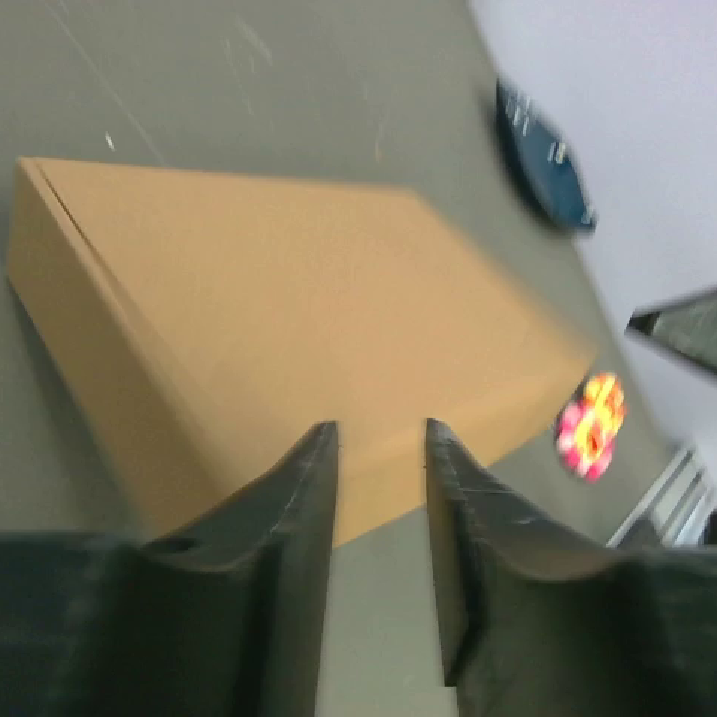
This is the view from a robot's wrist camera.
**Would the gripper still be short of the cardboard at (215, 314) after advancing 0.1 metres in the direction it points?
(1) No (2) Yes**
(1) No

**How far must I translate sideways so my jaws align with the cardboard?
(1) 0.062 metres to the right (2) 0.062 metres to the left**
(2) 0.062 metres to the left

